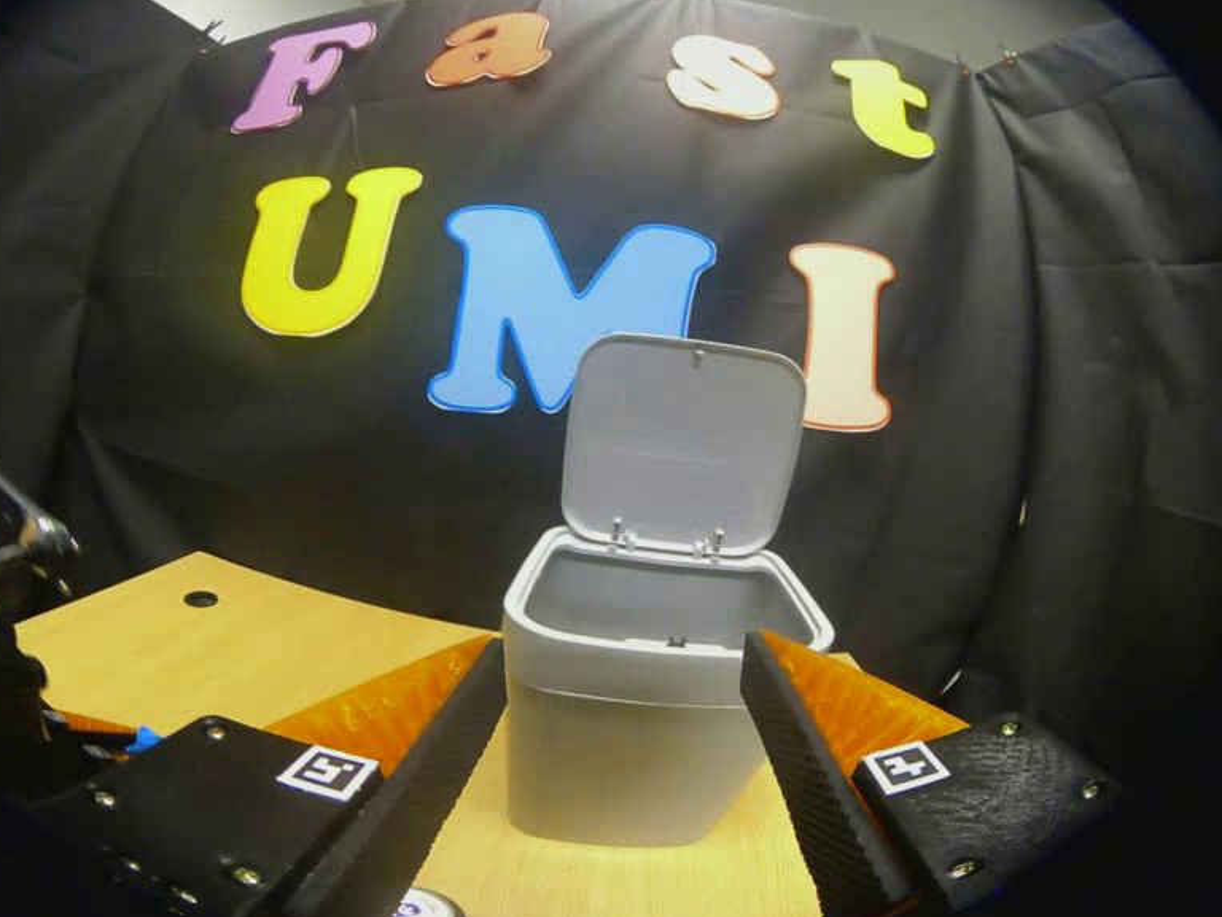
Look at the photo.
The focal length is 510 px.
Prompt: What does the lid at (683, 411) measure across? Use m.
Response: 0.199 m

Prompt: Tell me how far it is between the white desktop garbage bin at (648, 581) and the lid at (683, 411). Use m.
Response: 0.177 m

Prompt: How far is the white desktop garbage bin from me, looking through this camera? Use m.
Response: 0.439 m

